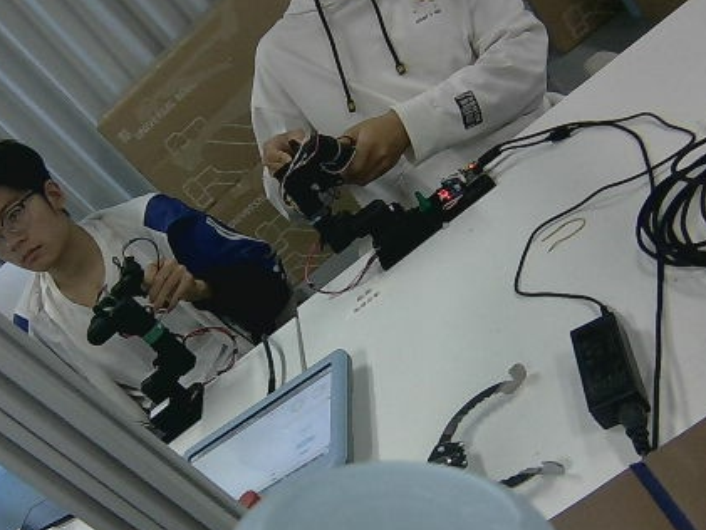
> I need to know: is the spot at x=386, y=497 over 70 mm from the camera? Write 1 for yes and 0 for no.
1
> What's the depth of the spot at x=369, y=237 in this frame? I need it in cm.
Around 118.8 cm.
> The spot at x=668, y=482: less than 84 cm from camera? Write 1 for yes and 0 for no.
1
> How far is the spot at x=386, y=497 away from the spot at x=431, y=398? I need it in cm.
The distance is about 73.2 cm.
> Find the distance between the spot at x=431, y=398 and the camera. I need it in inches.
It's roughly 33.7 in from the lens.
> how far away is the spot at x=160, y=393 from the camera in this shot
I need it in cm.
Estimated at 120.1 cm.
